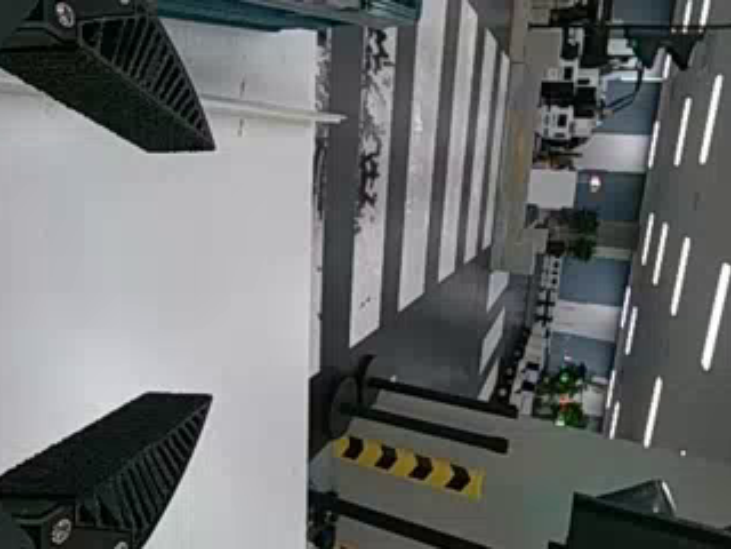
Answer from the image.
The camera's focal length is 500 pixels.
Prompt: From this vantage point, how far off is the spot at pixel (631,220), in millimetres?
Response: 12509 millimetres.

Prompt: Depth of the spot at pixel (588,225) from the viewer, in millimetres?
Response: I'd say 12939 millimetres.

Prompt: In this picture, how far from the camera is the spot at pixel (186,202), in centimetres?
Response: Roughly 43.4 centimetres.

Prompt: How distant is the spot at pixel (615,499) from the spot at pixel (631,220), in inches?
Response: I get 498.2 inches.

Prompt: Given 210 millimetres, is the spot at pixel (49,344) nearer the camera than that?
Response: nope

